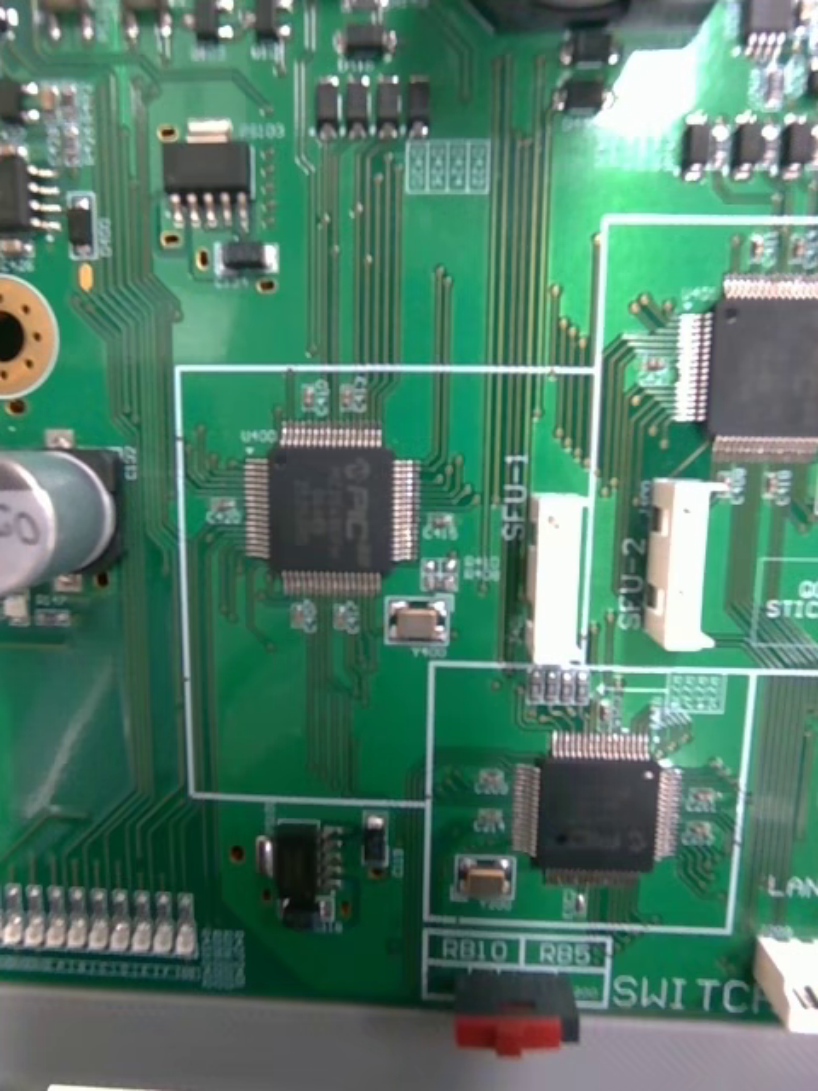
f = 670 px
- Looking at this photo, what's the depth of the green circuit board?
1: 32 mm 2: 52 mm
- 2
